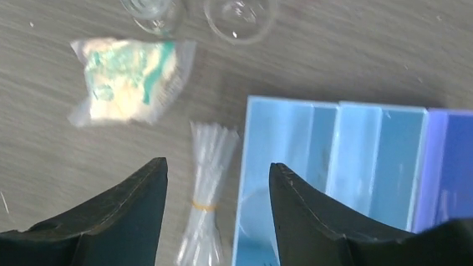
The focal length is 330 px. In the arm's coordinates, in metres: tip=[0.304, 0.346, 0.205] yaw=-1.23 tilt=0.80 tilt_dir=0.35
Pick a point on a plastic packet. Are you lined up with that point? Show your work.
Plastic packet: at (134, 78)
Spot straight below the gripper: (220, 134)
Error right in the image ≈ -0.081 m
Error up in the image ≈ 0.054 m
Image right, in the arm's axes = (cos(yaw), sin(yaw)) = (cos(-1.23), sin(-1.23)) = (0.334, -0.942)
Image up, in the arm's axes = (-sin(yaw), cos(yaw)) = (0.942, 0.334)
Move = error right * image right + error up * image up = -0.081 * (0.334, -0.942) + 0.054 * (0.942, 0.334) = (0.024, 0.094) m
New position = tip + move = (0.304, 0.346) + (0.024, 0.094) = (0.328, 0.440) m
Distance to move = sqrt(0.024^2 + 0.094^2) = 0.097 m
Lined up (within 0.02 m)? 0.097 >= 0.02, so no
